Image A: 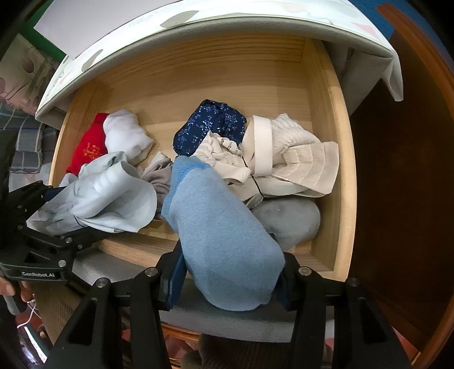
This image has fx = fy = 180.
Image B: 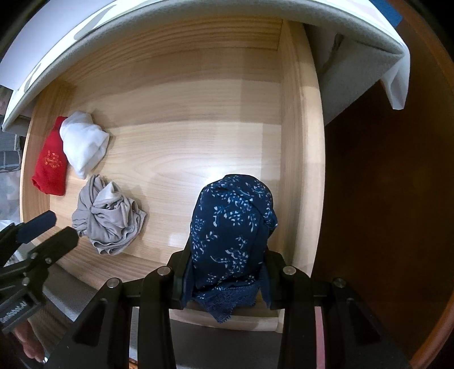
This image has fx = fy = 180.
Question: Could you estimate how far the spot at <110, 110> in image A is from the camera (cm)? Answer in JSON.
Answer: {"estimate_cm": 25.8}

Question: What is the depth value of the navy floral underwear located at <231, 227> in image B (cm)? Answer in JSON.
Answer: {"estimate_cm": 8.3}

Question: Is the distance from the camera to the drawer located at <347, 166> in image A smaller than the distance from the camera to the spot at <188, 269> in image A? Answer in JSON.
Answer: {"estimate": false}

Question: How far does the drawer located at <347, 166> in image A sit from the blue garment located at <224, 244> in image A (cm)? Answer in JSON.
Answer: {"estimate_cm": 10.9}

